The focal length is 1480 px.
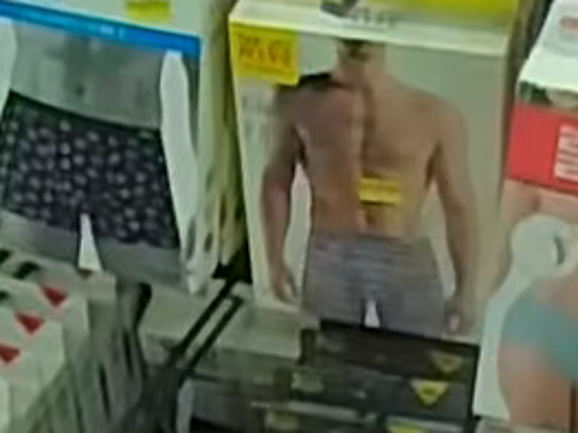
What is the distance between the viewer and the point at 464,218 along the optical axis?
0.727 meters

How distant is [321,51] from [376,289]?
149 millimetres

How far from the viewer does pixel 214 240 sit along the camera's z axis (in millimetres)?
778

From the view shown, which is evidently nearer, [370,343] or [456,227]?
[456,227]

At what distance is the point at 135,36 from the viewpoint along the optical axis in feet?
2.324

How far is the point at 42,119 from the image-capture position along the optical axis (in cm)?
75.5

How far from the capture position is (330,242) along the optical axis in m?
0.769

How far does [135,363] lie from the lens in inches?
44.75

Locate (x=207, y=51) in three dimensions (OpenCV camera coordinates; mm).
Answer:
(-39, -79, 710)

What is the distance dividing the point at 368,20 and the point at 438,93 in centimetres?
4.7

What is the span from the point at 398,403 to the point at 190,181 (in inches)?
12.08

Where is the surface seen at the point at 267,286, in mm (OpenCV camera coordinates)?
(-12, 38, 799)

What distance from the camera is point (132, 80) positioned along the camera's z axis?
72.2cm

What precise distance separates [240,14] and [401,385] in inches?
14.45

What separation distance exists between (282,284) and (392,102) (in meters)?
0.143

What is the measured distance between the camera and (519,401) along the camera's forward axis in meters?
0.683

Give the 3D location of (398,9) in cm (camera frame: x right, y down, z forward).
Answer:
(5.1, -9.5, 68.2)

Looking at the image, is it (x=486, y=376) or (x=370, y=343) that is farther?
(x=370, y=343)

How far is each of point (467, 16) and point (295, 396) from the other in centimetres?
40.6

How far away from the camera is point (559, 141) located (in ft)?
2.017
